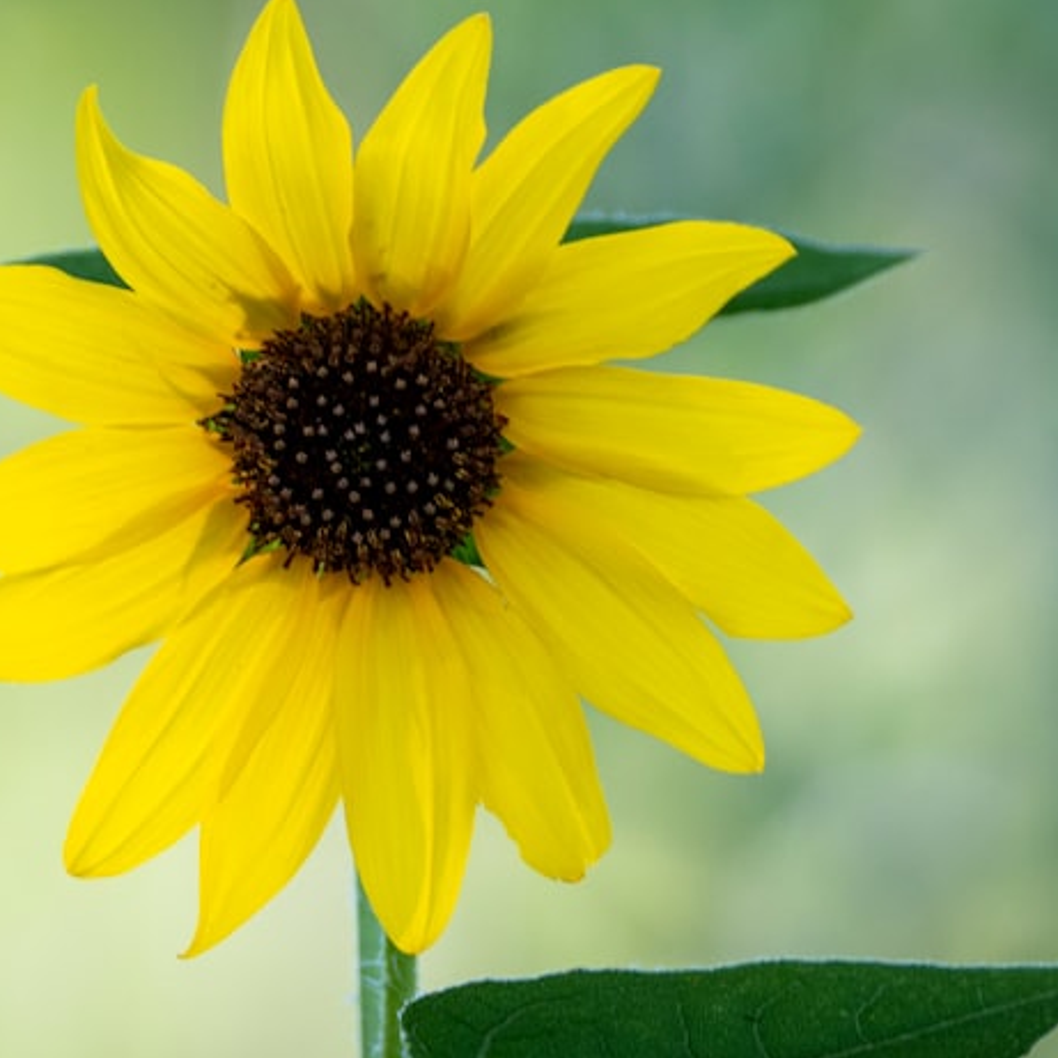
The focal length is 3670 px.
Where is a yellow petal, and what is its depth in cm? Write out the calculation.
Position in the image: (405, 758)
Edges: (393, 586), (421, 948)
Size in the image = sqrt((421 - 393)**2 + (948 - 586)**2) = 363 px
Real size ~ 2.9 cm
Distance from the camera = focal length * real size / size in the image = 3670 * 2.9 / 363 = 29.3 cm
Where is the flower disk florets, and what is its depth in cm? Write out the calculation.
Position in the image: (361, 444)
Edges: (237, 382), (485, 508)
Size in the image = sqrt((485 - 237)**2 + (508 - 382)**2) = 278 px
Real size ~ 2.2 cm
Distance from the camera = focal length * real size / size in the image = 3670 * 2.2 / 278 = 29.0 cm
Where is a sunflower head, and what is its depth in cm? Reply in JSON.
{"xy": [370, 483], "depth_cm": 29.0}
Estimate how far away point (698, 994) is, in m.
0.26
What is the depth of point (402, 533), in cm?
29.4
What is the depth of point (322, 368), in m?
0.30
